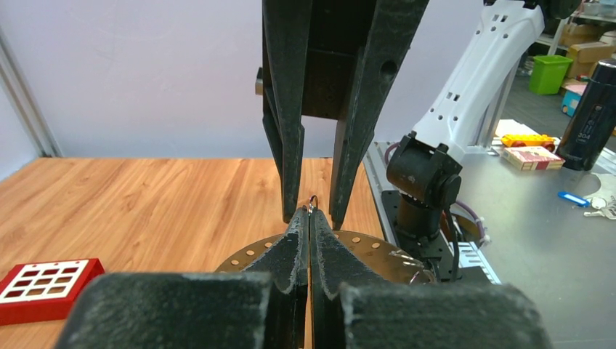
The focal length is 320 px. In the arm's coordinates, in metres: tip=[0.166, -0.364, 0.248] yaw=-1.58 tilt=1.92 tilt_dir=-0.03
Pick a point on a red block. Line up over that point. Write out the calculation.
Red block: pixel (41, 286)
Spot straight below the gripper: below the image
Gap right in the image ≈ -0.314 m
Gap up in the image ≈ 0.124 m
Image right, in the arm's axes = (cos(yaw), sin(yaw)) = (cos(-1.58), sin(-1.58)) = (-0.009, -1.000)
Image up, in the arm's axes = (-sin(yaw), cos(yaw)) = (1.000, -0.009)
Move = gap right · image right + gap up · image up = -0.314 · (-0.009, -1.000) + 0.124 · (1.000, -0.009) = (0.127, 0.313) m
New position = tip + move = (0.166, -0.364) + (0.127, 0.313) = (0.293, -0.051) m
Distance to move = √(0.127² + 0.313²) = 0.338 m
Lined up already (within 0.02 m)? 0.338 ≥ 0.02, so no
